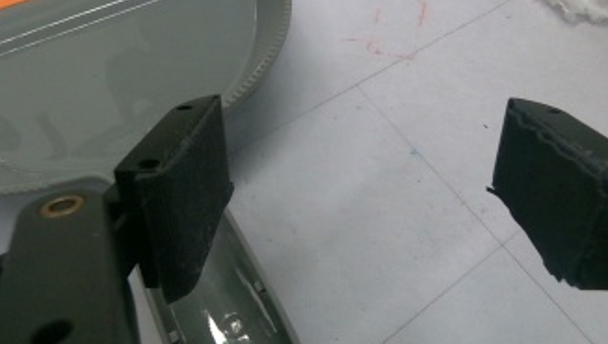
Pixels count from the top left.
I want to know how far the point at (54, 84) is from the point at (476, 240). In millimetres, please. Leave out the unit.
194

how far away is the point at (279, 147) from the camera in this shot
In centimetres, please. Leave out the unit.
17.1

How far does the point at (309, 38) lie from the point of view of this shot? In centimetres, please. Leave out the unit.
19.9

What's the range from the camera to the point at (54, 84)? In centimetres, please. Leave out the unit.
19.0

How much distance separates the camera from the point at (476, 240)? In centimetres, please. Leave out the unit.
14.9

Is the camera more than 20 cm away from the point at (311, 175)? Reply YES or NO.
NO

